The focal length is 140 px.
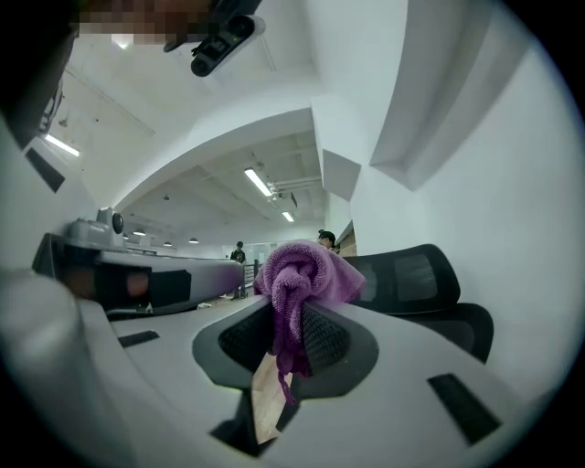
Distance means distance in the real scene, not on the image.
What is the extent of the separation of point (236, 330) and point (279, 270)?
48 millimetres

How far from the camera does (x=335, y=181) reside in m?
0.81

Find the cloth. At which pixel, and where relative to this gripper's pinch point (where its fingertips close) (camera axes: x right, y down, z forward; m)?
(297, 274), offset (0.011, -0.024, -0.017)

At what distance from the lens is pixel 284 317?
0.294 ft

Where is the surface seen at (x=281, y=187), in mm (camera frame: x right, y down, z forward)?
(-244, -1073, 3341)

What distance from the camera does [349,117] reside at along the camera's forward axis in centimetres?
59.6

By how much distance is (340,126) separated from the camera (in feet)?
1.99

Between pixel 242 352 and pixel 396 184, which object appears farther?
pixel 396 184

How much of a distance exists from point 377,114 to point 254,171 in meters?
2.73

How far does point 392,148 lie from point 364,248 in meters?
0.51

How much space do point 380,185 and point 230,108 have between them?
1495 millimetres

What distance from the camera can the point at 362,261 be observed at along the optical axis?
40.3 centimetres

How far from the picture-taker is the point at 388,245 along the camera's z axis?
459 mm

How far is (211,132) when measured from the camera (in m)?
1.02

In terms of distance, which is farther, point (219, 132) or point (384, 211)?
point (219, 132)

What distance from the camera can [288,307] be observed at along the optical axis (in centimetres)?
8.8

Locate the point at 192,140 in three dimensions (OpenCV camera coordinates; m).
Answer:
(-1.005, -0.928, 1.083)

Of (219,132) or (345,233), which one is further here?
(345,233)
